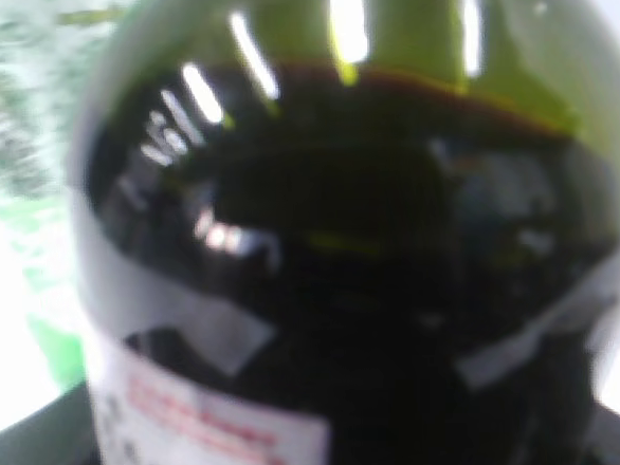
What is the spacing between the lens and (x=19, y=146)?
142 millimetres

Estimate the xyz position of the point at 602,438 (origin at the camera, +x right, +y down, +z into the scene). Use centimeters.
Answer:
(4.0, 2.8, 7.3)

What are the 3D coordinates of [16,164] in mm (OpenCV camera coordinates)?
(-81, -19, 145)

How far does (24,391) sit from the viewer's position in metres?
0.178

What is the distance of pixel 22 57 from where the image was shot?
12.8 cm

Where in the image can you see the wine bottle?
(342,260)

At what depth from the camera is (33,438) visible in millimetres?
71

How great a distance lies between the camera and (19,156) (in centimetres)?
14.4

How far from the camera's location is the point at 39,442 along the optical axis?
70mm

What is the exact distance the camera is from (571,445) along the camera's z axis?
0.072 m

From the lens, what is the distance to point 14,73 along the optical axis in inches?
5.05
